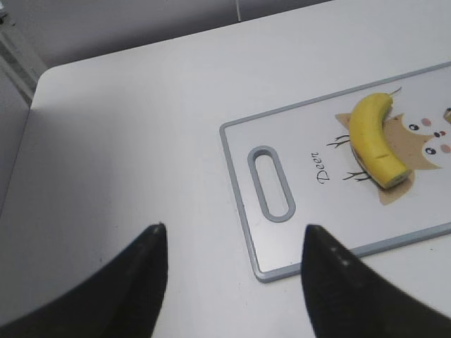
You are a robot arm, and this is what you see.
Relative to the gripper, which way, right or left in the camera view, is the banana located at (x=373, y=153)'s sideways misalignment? Right
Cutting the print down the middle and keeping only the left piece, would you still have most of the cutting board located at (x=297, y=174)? No
